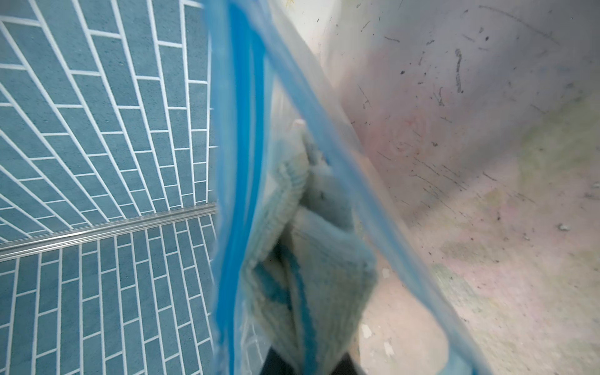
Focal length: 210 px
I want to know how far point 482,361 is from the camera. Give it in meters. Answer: approximately 0.171 m
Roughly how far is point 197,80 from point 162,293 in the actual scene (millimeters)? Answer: approximately 596 mm
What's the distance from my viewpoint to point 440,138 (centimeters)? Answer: approximately 17.0 cm
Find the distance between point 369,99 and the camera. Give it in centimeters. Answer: approximately 22.0 cm
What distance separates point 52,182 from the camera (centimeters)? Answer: approximately 46.8 cm
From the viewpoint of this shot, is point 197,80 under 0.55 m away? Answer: yes
